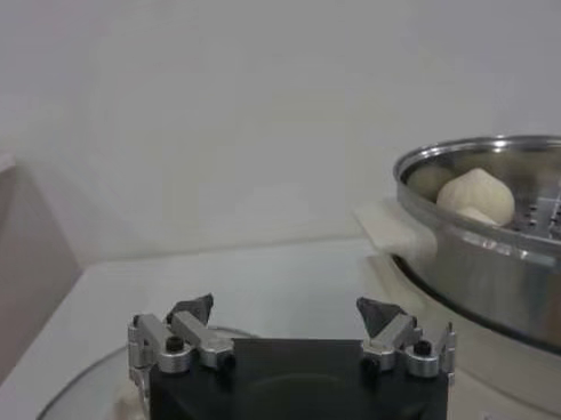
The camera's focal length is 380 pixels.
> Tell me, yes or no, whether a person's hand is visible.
No, none is visible.
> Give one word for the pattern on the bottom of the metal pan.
Perforated
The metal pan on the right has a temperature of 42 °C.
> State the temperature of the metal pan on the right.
42 °C
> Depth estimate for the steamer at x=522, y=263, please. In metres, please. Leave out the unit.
0.224
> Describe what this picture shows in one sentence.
A black and silver two-fingered gripper faces a white surface, with a round clear object at the lower left and a metal steamer holding pale, bun-like food on the right.
